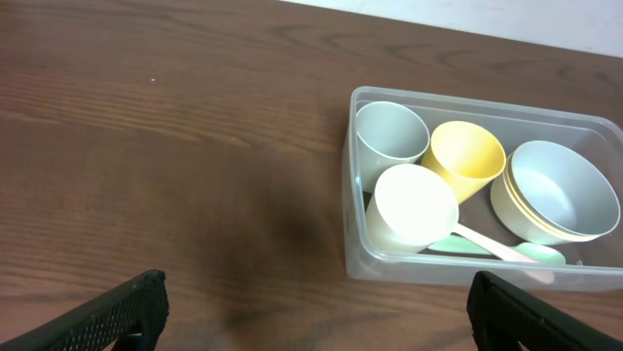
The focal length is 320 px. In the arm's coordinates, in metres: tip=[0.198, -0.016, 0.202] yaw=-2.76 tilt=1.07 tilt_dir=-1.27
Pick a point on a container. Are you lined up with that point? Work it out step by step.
Container: pixel (589, 135)
Going straight down, the gripper lands: below the image
Error right in the image ≈ 0.340 m
Error up in the image ≈ 0.225 m
Image right, in the arm's axes = (cos(yaw), sin(yaw)) = (cos(-2.76), sin(-2.76)) = (-0.928, -0.372)
Image up, in the arm's axes = (-sin(yaw), cos(yaw)) = (0.372, -0.928)
Move = error right × image right + error up × image up = 0.340 × (-0.928, -0.372) + 0.225 × (0.372, -0.928) = (-0.232, -0.335) m
Target = tip + move = (0.198, -0.016) + (-0.232, -0.335) = (-0.034, -0.351) m
Length of the move = √((-0.232)² + (-0.335)²) = 0.407 m
Lined up (within 0.02 m)? 0.407 ≥ 0.02, so no
